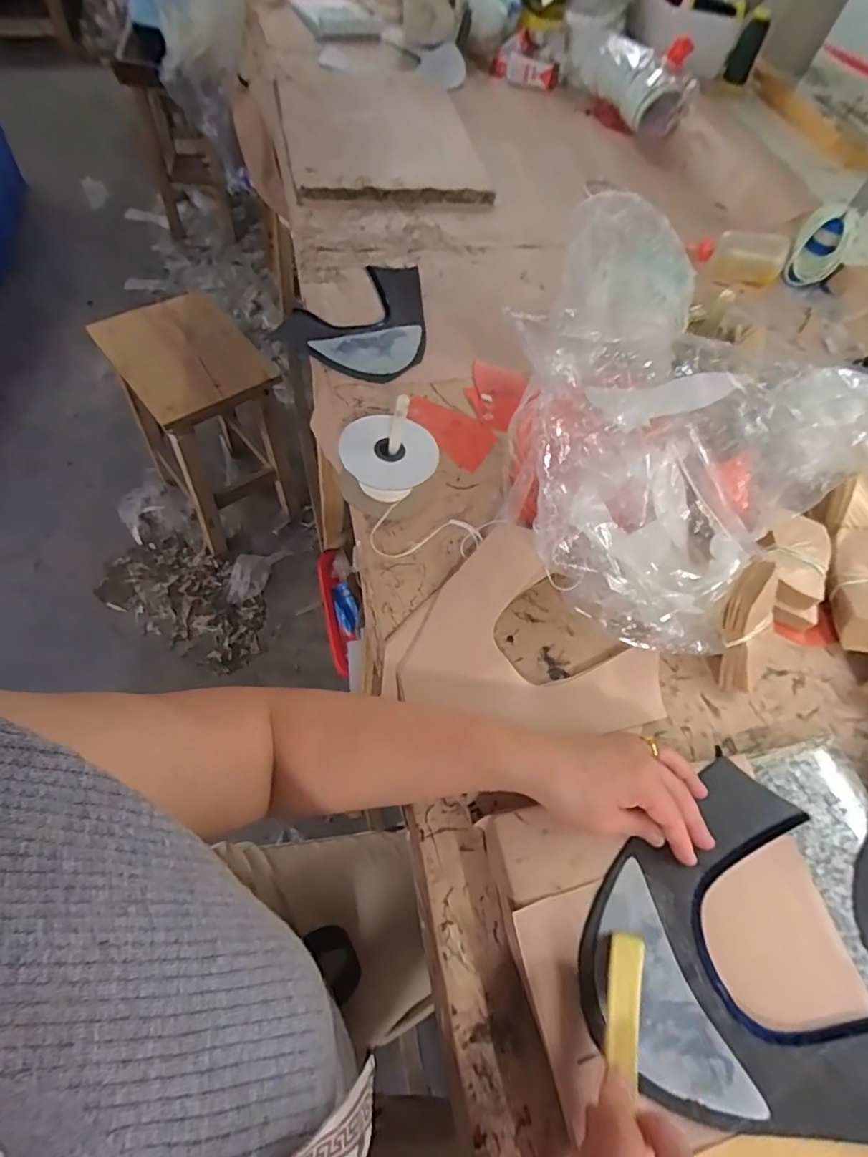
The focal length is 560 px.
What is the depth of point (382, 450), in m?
0.510
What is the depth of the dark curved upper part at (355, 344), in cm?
69.4
